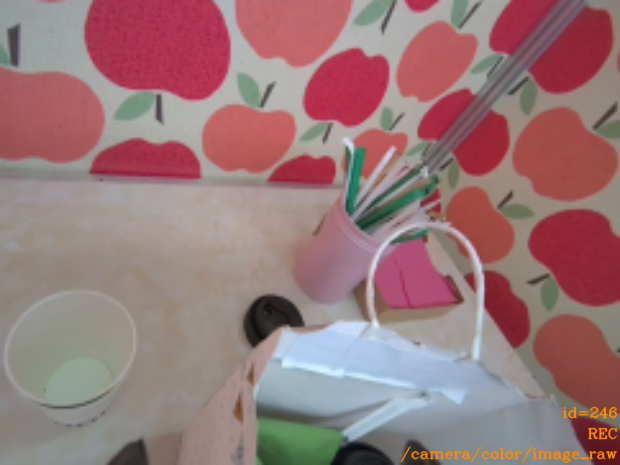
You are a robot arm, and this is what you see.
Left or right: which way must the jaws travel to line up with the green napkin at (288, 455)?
Right!
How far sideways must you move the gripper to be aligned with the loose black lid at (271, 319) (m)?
It comes to 0.004 metres to the left.
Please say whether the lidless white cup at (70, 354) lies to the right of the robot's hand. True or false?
False
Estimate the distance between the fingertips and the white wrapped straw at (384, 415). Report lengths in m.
My estimate: 0.210 metres.
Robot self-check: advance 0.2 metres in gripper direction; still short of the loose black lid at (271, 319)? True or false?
True
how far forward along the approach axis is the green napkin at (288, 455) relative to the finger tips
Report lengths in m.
0.112 metres more.
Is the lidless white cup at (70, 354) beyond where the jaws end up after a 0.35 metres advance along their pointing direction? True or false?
False
